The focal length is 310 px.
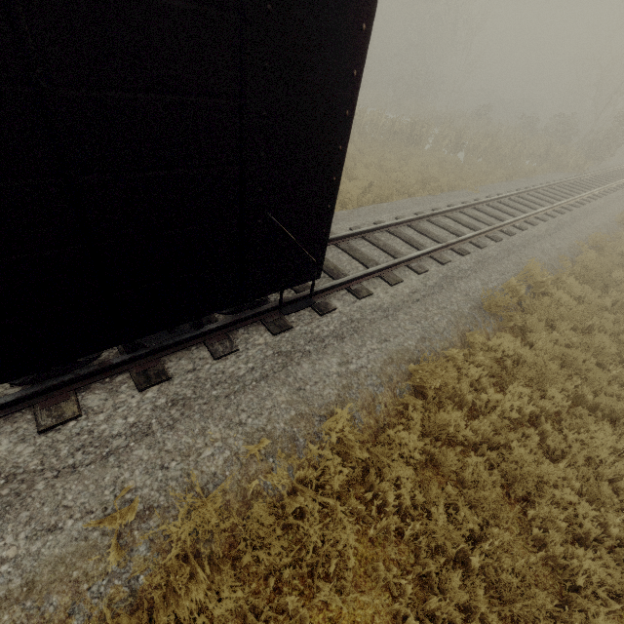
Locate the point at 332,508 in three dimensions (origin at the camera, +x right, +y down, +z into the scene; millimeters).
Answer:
(246, 2305, 3660)

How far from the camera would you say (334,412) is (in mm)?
4176

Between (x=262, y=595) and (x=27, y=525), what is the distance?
2.42 meters

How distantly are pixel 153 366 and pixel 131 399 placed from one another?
515 mm

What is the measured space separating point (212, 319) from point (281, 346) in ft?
4.12

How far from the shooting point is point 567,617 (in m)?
3.33

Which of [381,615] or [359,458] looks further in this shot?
[359,458]

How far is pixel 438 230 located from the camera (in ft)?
32.1

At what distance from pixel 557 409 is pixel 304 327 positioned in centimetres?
458

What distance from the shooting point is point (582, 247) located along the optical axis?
1116 cm

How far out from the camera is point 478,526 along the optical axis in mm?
3820

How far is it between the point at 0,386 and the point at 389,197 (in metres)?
11.8

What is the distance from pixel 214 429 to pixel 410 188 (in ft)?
42.4

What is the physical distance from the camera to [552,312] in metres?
7.58

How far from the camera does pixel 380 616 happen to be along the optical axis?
3.29 meters

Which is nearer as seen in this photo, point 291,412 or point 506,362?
point 291,412

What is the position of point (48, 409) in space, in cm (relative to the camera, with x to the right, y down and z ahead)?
(-310, 115, 366)

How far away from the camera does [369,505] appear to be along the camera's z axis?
409 cm

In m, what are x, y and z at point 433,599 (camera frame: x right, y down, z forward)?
(1.23, 2.92, 3.17)

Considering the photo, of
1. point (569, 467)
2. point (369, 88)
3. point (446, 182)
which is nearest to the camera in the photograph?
point (569, 467)

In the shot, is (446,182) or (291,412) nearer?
(291,412)

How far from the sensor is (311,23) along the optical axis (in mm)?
2537

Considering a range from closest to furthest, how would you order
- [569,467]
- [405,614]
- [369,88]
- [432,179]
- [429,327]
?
[405,614]
[569,467]
[429,327]
[432,179]
[369,88]
